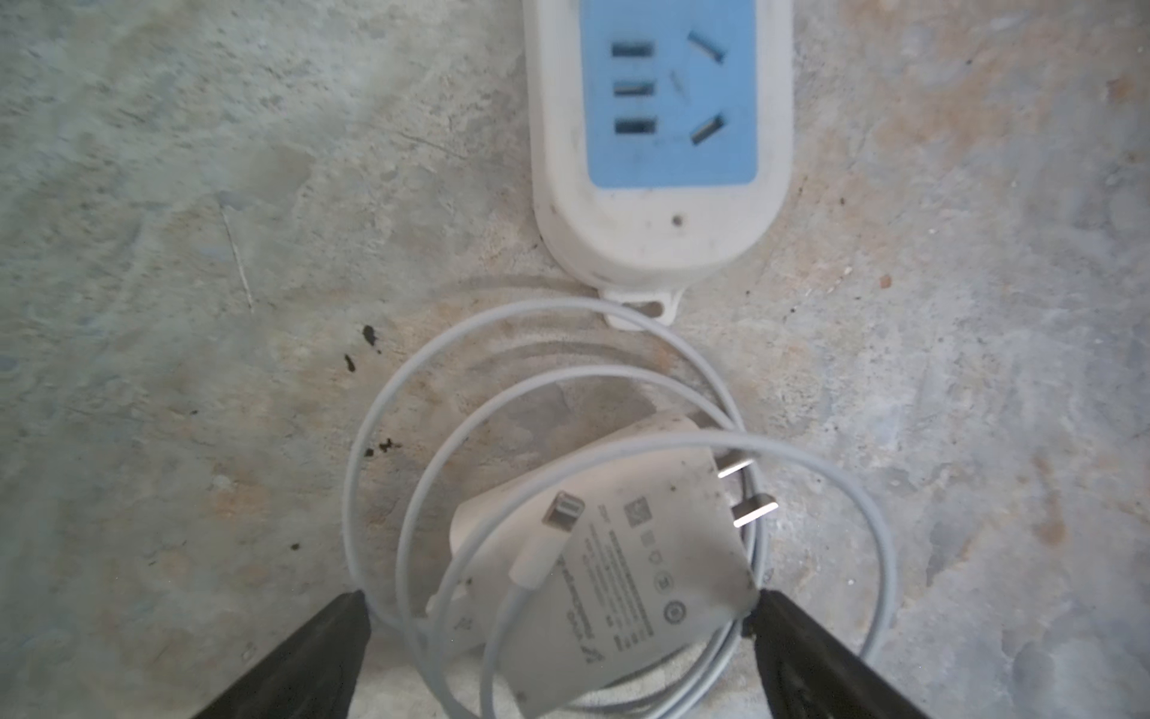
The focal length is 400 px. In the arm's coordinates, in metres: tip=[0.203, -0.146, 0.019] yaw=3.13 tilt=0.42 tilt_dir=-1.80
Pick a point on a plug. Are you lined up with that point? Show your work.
Plug: at (623, 561)
Spot straight below the gripper: (552, 614)
Gap right in the image ≈ 0.014 m
Gap up in the image ≈ 0.016 m
Image right, in the arm's axes = (cos(yaw), sin(yaw)) = (cos(3.13), sin(3.13)) = (-1.000, 0.012)
Image up, in the arm's axes = (-sin(yaw), cos(yaw)) = (-0.012, -1.000)
Move = gap right · image right + gap up · image up = 0.014 · (-1.000, 0.012) + 0.016 · (-0.012, -1.000) = (-0.014, -0.016) m
Goal = tip + move = (0.203, -0.146) + (-0.014, -0.016) = (0.189, -0.162) m
Distance to move = √((-0.014)² + (-0.016)²) = 0.021 m
Lined up (within 0.02 m)? 0.021 ≥ 0.02, so no
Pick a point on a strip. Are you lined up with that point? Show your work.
Strip: at (660, 237)
Spot straight below the gripper: (552, 614)
Gap right in the image ≈ 0.020 m
Gap up in the image ≈ 0.078 m
Image right, in the arm's axes = (cos(yaw), sin(yaw)) = (cos(3.13), sin(3.13)) = (-1.000, 0.012)
Image up, in the arm's axes = (-sin(yaw), cos(yaw)) = (-0.012, -1.000)
Move = gap right · image right + gap up · image up = 0.020 · (-1.000, 0.012) + 0.078 · (-0.012, -1.000) = (-0.021, -0.078) m
Goal = tip + move = (0.203, -0.146) + (-0.021, -0.078) = (0.182, -0.224) m
Distance to move = √((-0.021)² + (-0.078)²) = 0.081 m
Lined up (within 0.02 m)? 0.081 ≥ 0.02, so no
